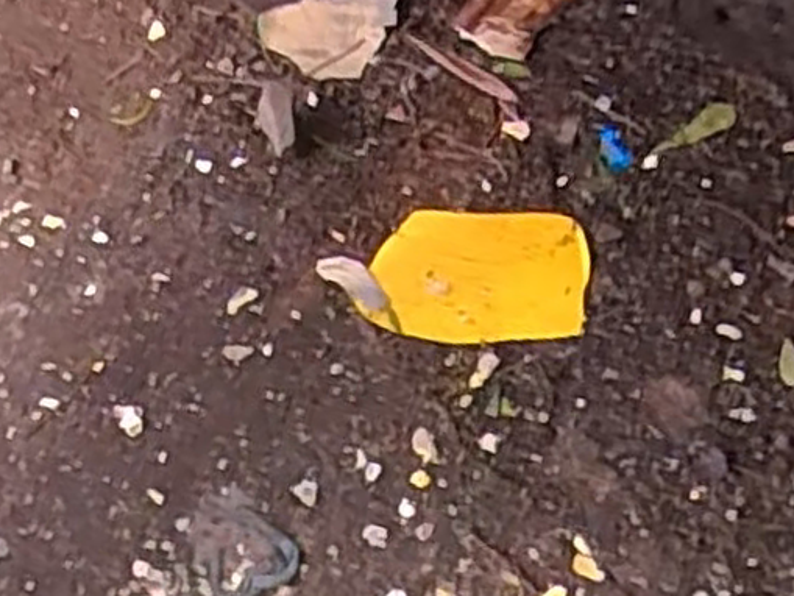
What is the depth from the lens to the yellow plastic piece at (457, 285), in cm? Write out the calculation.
Opposite edges: (353, 299), (584, 302)
Actual size parallel to the image plane ~ 23.0 cm
Apparent size = sqrt((584 - 353)**2 + (302 - 299)**2) = 231 px
Focal length ~ 1130 px
Distance from the camera = focal length * actual size / apparent size = 1130 * 23.0 / 231 = 112.5 cm
